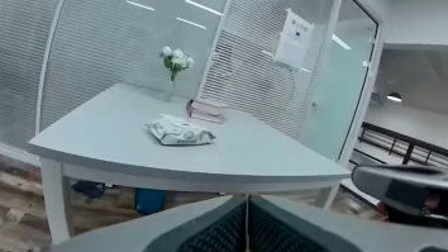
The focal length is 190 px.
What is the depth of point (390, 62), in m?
4.133
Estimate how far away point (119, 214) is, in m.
0.987
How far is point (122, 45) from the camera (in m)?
1.113
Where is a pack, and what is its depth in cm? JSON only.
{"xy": [180, 135], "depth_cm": 51.0}
